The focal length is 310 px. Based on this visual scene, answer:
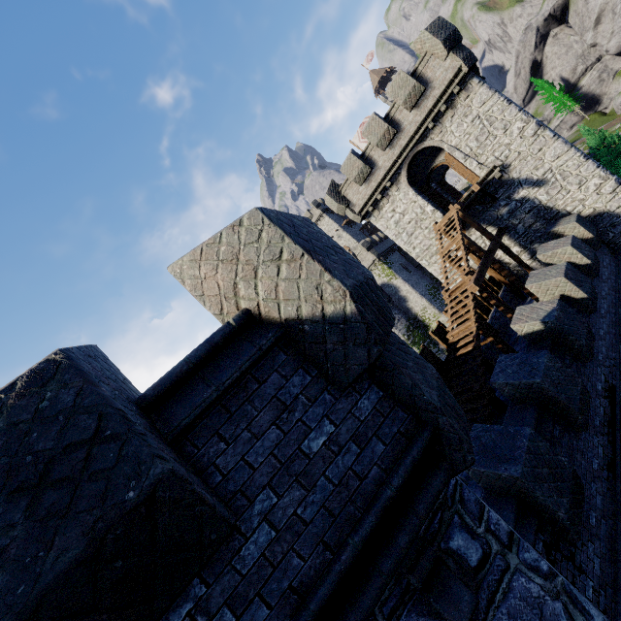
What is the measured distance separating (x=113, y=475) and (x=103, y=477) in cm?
6

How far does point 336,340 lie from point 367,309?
43 cm

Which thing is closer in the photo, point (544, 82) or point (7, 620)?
point (7, 620)

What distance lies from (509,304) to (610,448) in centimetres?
1063

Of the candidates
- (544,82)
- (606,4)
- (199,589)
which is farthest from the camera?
(544,82)

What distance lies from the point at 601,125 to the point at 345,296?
80.4 m

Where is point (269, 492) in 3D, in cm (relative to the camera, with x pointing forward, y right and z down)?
(256, -34, 150)

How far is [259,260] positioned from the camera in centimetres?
300

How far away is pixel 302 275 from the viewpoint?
9.41 ft

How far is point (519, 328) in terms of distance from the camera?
10898 millimetres

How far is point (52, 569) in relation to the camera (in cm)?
178

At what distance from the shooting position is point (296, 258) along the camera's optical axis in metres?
2.86

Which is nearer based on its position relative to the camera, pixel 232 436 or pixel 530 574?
pixel 232 436

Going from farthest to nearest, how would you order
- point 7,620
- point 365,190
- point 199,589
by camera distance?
point 365,190
point 199,589
point 7,620

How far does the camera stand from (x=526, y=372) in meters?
8.75

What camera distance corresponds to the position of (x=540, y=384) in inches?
326

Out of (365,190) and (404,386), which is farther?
(365,190)

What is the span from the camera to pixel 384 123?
62.8ft

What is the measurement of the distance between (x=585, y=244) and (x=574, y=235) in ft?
5.87

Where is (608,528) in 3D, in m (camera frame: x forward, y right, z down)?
(7.11, 6.84, 4.99)

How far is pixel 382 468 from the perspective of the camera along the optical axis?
9.16 feet

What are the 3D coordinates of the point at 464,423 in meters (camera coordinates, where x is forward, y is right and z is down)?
(3.37, 1.67, 1.23)

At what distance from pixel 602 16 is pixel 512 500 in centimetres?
8377
